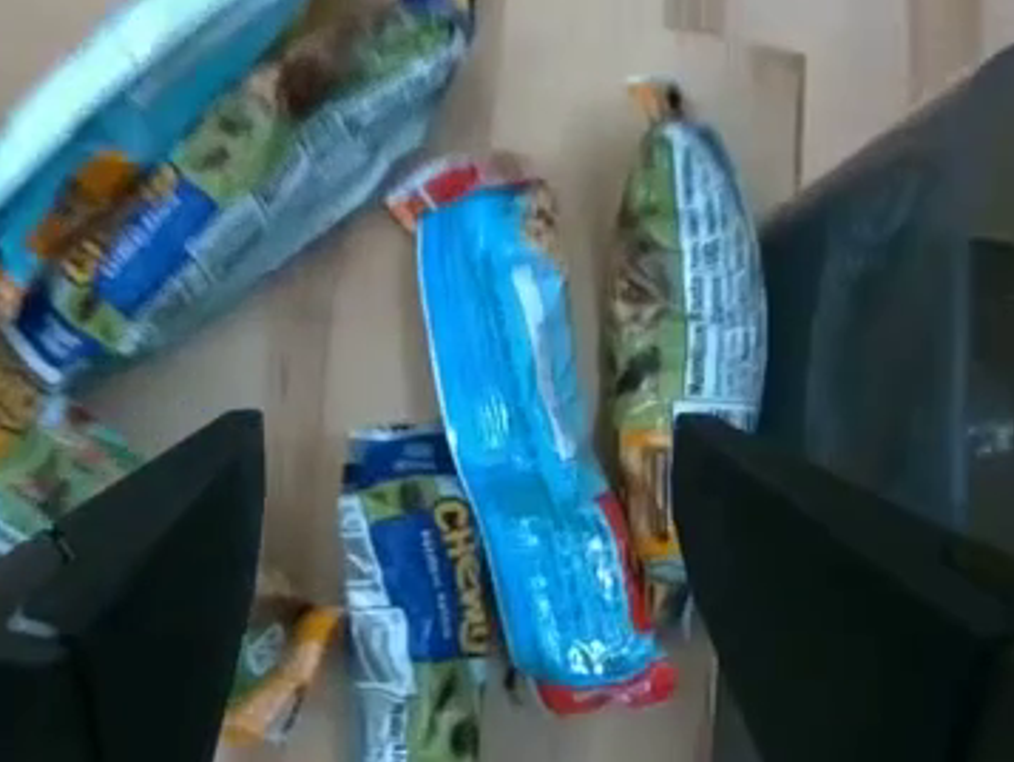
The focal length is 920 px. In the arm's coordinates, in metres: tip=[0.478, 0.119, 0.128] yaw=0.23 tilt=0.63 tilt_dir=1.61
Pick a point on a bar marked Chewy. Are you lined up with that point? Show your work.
Bar marked Chewy: pixel (407, 595)
Going straight down, the gripper lands at: (378, 490)
Offset right in the picture ≈ 0.006 m
Offset up in the picture ≈ -0.021 m
Picture right, in the arm's axes = (cos(yaw), sin(yaw)) = (cos(0.23), sin(0.23)) = (0.974, 0.228)
Picture up, in the arm's axes = (-sin(yaw), cos(yaw)) = (-0.228, 0.974)
Move = offset right × picture right + offset up × picture up = 0.006 × (0.974, 0.228) + (-0.021) × (-0.228, 0.974) = (0.011, -0.019) m
Goal = tip + move = (0.478, 0.119) + (0.011, -0.019) = (0.489, 0.100) m
Length of the move = √(0.011² + (-0.019)²) = 0.022 m
Lined up (within 0.02 m)? 0.022 ≥ 0.02, so no
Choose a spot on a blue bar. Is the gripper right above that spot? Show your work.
Blue bar: pixel (515, 410)
Going straight down, the gripper lands at: (378, 490)
Offset right in the picture ≈ 0.030 m
Offset up in the picture ≈ 0.017 m
Picture right, in the arm's axes = (cos(yaw), sin(yaw)) = (cos(0.23), sin(0.23)) = (0.974, 0.228)
Picture up, in the arm's axes = (-sin(yaw), cos(yaw)) = (-0.228, 0.974)
Move = offset right × picture right + offset up × picture up = 0.030 × (0.974, 0.228) + 0.017 × (-0.228, 0.974) = (0.025, 0.023) m
Goal = tip + move = (0.478, 0.119) + (0.025, 0.023) = (0.503, 0.142) m
Length of the move = √(0.025² + 0.023²) = 0.034 m
Lined up (within 0.02 m)? 0.034 ≥ 0.02, so no
